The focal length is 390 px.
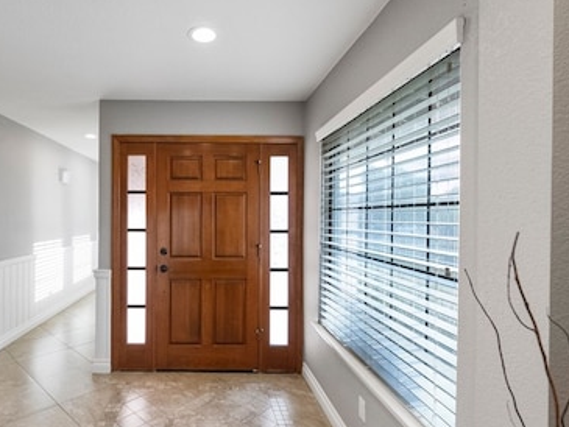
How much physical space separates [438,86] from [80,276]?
586 cm

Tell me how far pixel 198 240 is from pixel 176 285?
1.47 ft

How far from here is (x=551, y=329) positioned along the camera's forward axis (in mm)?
1125

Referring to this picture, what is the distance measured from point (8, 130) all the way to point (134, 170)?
1715mm

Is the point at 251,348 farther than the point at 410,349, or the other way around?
the point at 251,348

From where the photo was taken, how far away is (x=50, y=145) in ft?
15.6

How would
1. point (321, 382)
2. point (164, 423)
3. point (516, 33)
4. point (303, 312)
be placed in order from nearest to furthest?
point (516, 33) < point (164, 423) < point (321, 382) < point (303, 312)

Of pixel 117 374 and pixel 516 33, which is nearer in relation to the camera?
pixel 516 33

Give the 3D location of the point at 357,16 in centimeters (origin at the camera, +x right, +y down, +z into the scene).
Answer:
(34, -99, 212)

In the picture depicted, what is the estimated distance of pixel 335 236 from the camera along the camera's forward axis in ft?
9.25

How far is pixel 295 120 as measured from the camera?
140 inches

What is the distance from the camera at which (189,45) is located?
2305mm

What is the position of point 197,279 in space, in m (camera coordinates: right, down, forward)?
(-0.80, 0.59, 3.38)

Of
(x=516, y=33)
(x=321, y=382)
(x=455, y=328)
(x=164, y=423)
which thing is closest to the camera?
(x=516, y=33)

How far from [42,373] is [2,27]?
2.75 m

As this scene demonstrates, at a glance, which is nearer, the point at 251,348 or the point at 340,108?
the point at 340,108

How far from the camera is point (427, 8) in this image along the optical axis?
1.69 meters

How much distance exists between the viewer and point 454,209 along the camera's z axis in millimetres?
1565

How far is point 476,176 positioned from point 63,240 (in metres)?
5.41

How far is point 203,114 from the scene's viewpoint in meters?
3.37

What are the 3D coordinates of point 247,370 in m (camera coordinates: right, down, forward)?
(-0.36, 1.39, 3.43)

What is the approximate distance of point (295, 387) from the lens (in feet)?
10.6

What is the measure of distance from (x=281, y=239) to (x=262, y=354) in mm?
1032
